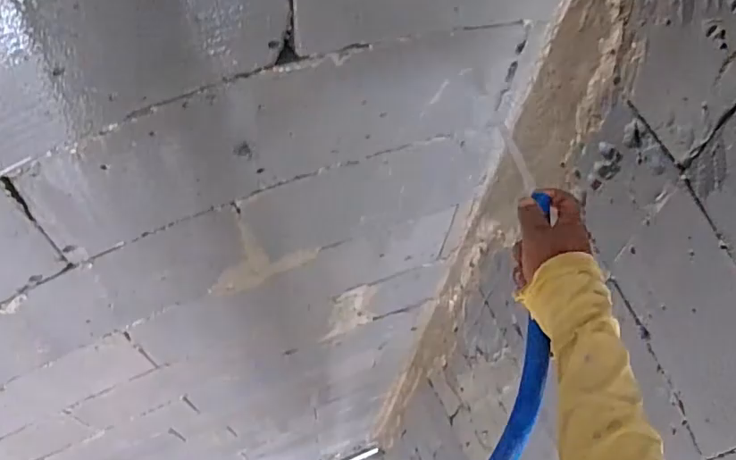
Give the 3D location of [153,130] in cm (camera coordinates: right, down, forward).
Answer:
(-22.1, -11.3, 53.9)

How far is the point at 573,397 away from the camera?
1.228ft

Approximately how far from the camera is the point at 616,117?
0.611 metres

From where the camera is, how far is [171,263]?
74.8cm

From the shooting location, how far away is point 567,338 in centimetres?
40.0

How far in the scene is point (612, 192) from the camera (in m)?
0.653

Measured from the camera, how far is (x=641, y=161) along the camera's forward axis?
58.8 cm

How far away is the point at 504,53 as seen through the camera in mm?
667

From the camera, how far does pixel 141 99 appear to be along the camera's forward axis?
497 millimetres

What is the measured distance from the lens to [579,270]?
41.8 cm

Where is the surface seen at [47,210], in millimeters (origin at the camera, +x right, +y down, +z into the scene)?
(-357, -43, 545)

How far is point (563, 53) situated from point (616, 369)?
0.445 metres

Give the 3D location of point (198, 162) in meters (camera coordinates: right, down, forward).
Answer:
(-0.193, -0.085, 0.613)

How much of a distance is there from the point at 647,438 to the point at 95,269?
0.656 metres
